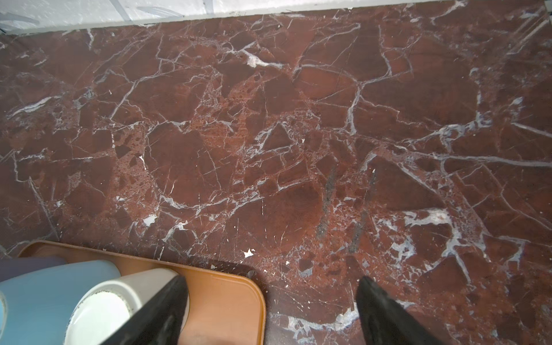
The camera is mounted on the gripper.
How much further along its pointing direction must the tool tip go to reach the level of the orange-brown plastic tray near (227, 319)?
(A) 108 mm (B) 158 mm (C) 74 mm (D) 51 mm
C
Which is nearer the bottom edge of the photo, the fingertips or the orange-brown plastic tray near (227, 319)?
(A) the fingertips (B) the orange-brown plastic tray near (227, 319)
B
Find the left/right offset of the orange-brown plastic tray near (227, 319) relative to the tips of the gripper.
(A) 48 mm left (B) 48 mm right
A
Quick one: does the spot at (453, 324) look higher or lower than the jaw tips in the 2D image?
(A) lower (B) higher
A
